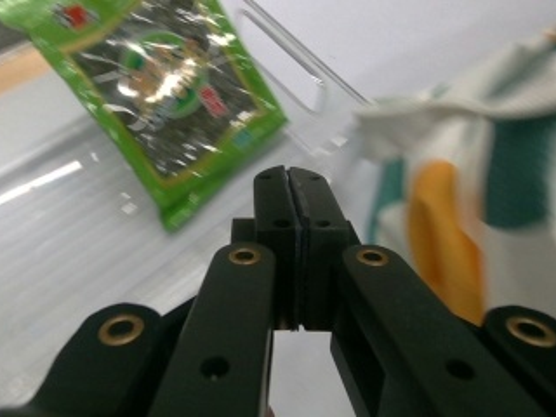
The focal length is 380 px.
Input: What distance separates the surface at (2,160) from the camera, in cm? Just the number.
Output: 25.4
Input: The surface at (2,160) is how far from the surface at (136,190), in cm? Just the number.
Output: 9.8
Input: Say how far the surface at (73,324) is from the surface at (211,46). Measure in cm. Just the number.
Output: 18.7
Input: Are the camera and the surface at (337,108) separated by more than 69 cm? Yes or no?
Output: No
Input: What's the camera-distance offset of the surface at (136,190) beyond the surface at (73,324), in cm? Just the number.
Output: 4.2
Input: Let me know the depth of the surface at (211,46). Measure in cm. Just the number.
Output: 23.5
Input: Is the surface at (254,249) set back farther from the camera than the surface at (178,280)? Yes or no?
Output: No
